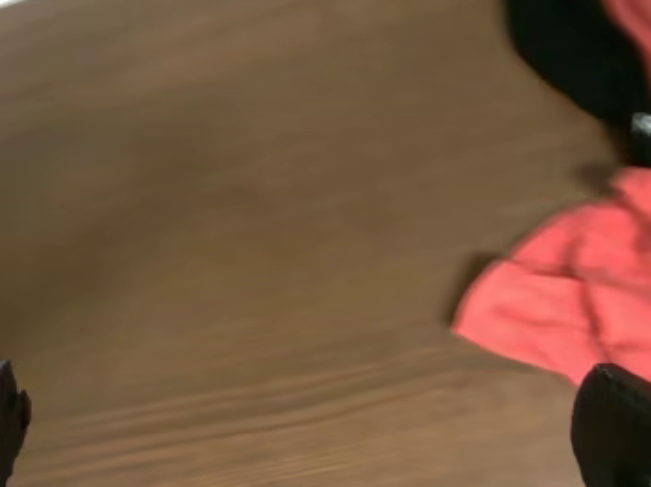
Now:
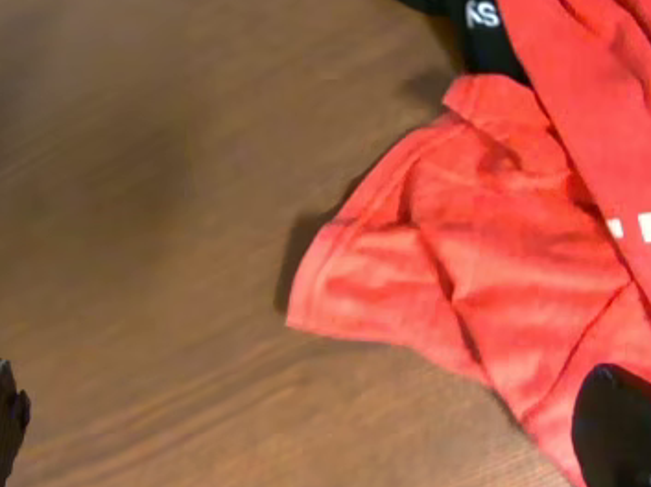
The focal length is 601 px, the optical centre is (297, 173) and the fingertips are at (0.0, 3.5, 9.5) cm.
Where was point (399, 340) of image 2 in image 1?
[551, 366]
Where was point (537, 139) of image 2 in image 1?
out of view
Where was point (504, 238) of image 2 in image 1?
out of view
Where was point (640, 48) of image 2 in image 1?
out of view
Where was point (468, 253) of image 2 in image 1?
[618, 306]
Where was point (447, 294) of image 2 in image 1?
[596, 336]
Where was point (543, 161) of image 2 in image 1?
out of view
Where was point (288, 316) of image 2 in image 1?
[454, 328]
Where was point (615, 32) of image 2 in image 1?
out of view
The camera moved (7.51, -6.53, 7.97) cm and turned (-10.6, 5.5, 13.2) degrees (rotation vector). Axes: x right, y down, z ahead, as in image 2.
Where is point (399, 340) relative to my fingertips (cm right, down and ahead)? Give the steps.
Same point in image 1: (551, 366)
Lens distortion: small
Without the rotation = (551, 366) rotated by (10.6, -5.5, -13.2) degrees = (501, 194)
Shift in y = 194 - 340 = -146 px
Pixels from centre = 194 - 173 = 21 px
Depth = (focal length * move down - pixels from centre * move ahead) / shift = (601 * (-6.53) - 21 * 7.97) / (-146) = (-3924.53 - 167.37) / (-146) = -4091.9 / (-146) = 28.0 cm
Right of the camera = (x - centre x) * depth / focal length = (399 - 297) * 28.0 / 601 = 4.8 cm
Down from the camera = (y - centre y) * depth / focal length = (340 - 173) * 28.0 / 601 = 7.8 cm
From the fingertips = (right, down, depth) - fingertips = (4.8, 7.8, 28.0) - (0.0, 3.5, 9.5) = (4.8, 4.3, 18.5) cm
Would the fingertips close on that exact spot? no
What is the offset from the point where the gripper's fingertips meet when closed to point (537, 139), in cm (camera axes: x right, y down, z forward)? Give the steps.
Same point in image 1: out of view, so can't triangulate
Estimated depth: about 27.1 cm
Right of the camera = (x - centre x) * depth / focal length = (537 - 297) * 27.1 / 601 = 10.8 cm
Down from the camera = (y - centre y) * depth / focal length = (139 - 173) * 27.1 / 601 = -1.5 cm
From the fingertips = (right, down, depth) - fingertips = (10.8, -1.5, 27.1) - (0.0, 3.5, 9.5) = (10.8, -5.0, 17.6) cm
Would the fingertips close on that exact spot? no
